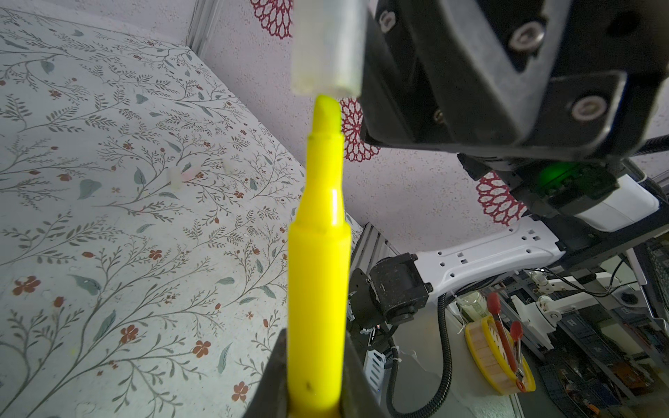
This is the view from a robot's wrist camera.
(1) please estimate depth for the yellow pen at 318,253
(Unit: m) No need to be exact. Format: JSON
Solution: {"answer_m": 0.05}
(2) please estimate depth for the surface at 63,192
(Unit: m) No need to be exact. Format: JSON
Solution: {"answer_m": 0.28}
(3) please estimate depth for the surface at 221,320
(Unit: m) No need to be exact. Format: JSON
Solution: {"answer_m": 0.30}
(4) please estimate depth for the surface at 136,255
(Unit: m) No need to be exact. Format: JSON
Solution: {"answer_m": 0.28}
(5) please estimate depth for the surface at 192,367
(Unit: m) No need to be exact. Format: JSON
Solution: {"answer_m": 0.25}
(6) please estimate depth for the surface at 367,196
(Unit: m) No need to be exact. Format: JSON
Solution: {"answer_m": 0.68}
